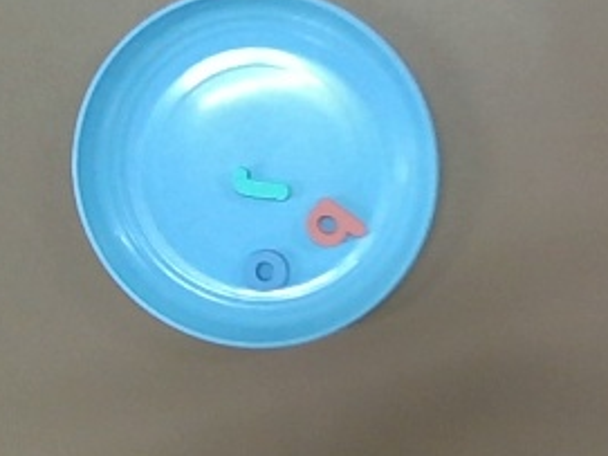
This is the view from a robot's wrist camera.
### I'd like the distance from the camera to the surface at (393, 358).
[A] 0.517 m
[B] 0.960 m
A

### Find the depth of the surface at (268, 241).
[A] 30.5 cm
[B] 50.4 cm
B

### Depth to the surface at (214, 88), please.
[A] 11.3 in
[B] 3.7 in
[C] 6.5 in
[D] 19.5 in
D

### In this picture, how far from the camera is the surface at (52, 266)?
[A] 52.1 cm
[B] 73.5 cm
A

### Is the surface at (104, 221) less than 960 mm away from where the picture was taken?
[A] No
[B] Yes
B

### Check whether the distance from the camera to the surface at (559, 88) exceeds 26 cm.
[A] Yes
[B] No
A

